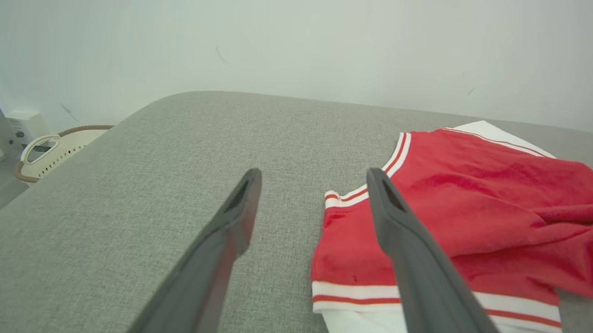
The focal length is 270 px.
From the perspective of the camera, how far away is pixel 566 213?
0.188 m

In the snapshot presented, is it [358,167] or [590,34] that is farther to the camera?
[590,34]

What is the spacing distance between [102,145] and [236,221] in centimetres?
32.3

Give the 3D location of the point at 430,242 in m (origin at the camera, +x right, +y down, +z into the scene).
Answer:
(0.035, 0.020, 0.070)

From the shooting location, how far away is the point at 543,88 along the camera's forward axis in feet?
1.765

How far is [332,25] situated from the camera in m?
0.524

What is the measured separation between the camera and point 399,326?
158 mm

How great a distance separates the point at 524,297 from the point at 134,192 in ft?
1.026

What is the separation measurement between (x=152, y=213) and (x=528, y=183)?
13.66 inches

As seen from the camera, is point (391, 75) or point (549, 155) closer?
point (549, 155)

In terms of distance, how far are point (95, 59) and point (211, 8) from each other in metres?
0.323

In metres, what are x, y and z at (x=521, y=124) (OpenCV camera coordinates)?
(0.379, -0.070, 0.417)

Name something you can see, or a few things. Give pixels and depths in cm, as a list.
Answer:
- striped cuff (380, 301): 16.4 cm

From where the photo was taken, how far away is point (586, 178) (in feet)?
0.787

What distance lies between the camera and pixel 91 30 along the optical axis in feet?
1.913

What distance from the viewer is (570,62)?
1.644ft

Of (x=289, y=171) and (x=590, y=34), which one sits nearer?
(x=289, y=171)

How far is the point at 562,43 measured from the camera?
1.588ft
